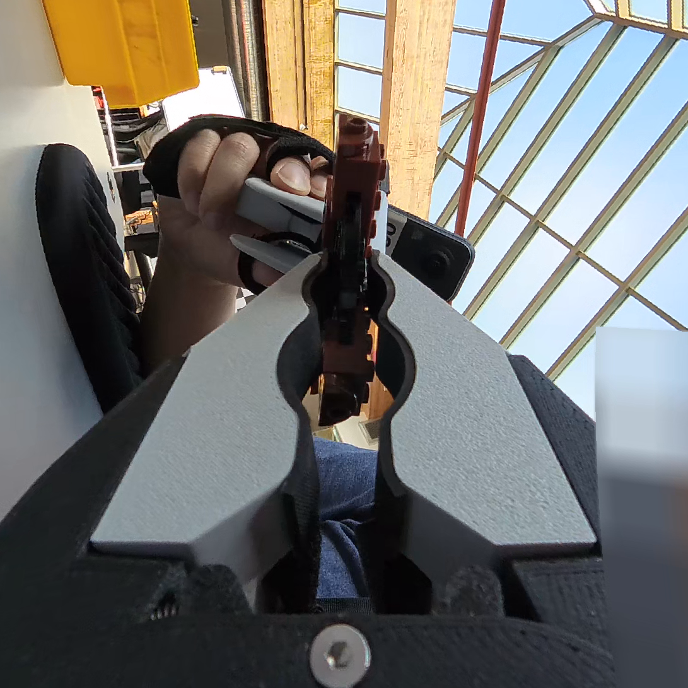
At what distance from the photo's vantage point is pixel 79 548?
67 millimetres

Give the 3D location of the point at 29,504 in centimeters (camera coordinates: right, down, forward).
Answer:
(-4.3, 2.1, 7.2)

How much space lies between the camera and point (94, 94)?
61.8 cm

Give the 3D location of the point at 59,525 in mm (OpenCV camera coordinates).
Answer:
(-37, 23, 70)

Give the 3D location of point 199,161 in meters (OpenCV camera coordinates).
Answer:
(-0.070, -0.090, 0.240)

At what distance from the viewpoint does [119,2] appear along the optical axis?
0.370m

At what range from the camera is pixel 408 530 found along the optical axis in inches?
2.92

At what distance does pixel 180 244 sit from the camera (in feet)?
0.929

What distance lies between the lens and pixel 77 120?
1.369 ft

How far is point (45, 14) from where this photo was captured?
359 mm

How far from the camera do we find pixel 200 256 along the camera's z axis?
0.910 ft

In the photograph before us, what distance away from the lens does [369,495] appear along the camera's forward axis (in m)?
0.442

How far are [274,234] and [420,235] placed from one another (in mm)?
102
